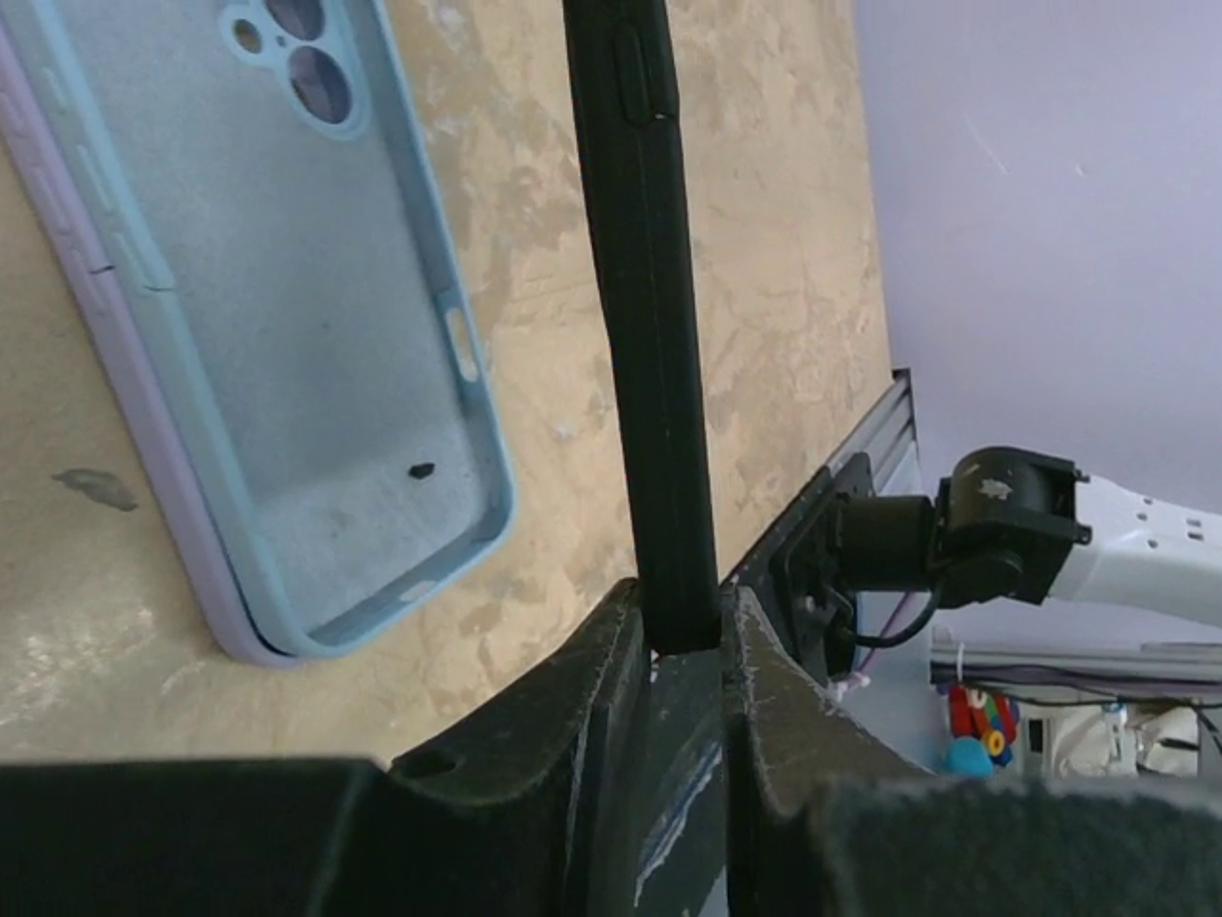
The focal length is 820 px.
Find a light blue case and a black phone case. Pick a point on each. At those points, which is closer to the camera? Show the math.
Light blue case: pixel (289, 325), depth ≈ 17.3 cm
Black phone case: pixel (644, 287), depth ≈ 10.4 cm
Comparison: 10.4 < 17.3
Answer: black phone case
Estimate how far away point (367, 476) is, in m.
0.191
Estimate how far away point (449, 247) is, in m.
0.203
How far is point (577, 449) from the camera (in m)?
0.297
